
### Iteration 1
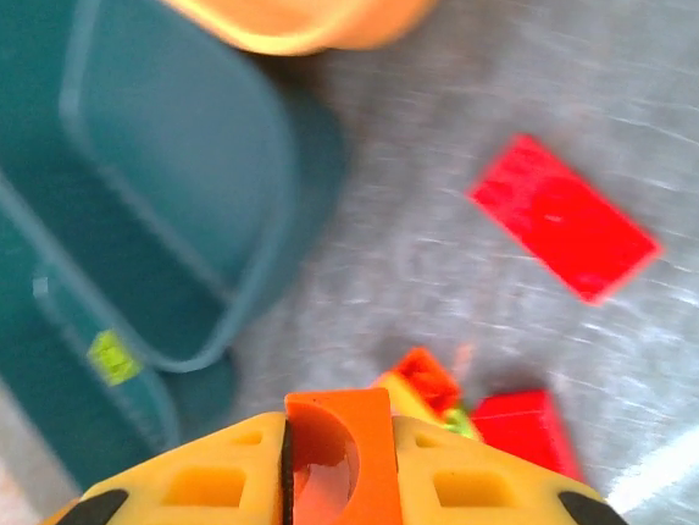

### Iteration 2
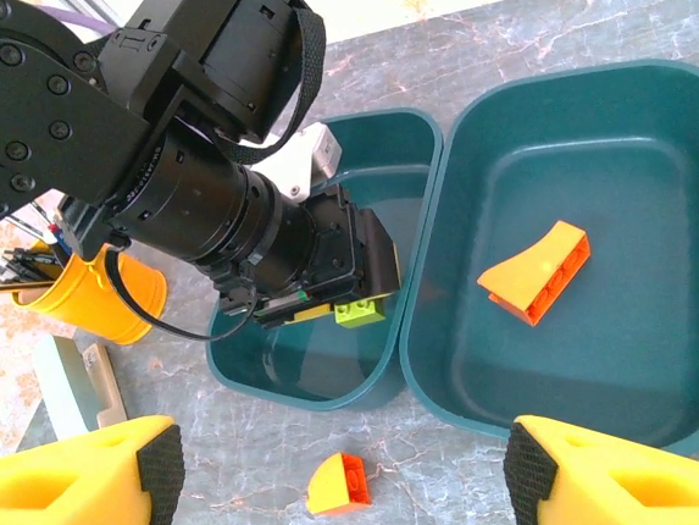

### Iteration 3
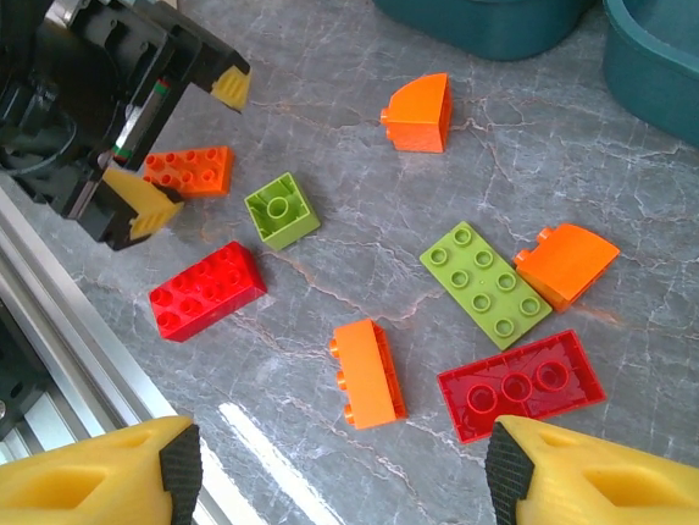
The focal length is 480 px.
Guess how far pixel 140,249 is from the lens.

about 319 mm

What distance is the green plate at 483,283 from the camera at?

about 239 mm

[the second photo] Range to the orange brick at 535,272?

about 303 mm

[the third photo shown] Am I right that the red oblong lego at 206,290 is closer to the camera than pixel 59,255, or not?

yes

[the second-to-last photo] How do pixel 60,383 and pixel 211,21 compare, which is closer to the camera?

pixel 211,21

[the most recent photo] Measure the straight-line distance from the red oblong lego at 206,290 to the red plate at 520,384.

about 173 mm

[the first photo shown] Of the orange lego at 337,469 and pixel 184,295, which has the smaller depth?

the orange lego at 337,469

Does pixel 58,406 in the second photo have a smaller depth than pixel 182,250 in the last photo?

no

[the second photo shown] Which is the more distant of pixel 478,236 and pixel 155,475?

pixel 478,236

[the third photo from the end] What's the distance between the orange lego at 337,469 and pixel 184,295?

about 227 mm

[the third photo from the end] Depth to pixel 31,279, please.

about 402 mm

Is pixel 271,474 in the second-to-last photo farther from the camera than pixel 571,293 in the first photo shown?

yes

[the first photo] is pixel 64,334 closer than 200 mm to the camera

no

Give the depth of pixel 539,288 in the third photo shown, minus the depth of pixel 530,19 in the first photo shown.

44 mm

